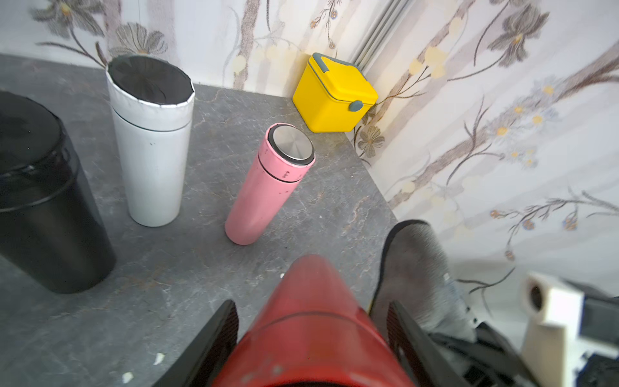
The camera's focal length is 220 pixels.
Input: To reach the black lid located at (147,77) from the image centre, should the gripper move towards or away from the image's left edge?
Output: Towards
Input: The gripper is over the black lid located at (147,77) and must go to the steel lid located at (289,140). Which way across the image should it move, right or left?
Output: Right
